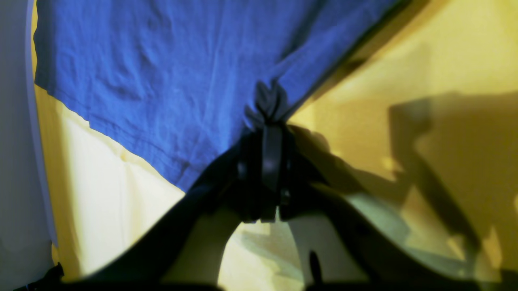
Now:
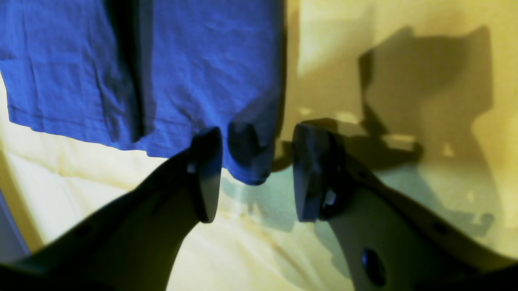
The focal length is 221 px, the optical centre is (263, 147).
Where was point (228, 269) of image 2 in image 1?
out of view
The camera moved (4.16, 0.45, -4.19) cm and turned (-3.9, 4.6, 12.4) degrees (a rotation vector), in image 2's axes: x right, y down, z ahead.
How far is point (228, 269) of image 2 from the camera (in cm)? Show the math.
In image 1: out of view, so can't triangulate
Estimated depth ≈ 19.0 cm
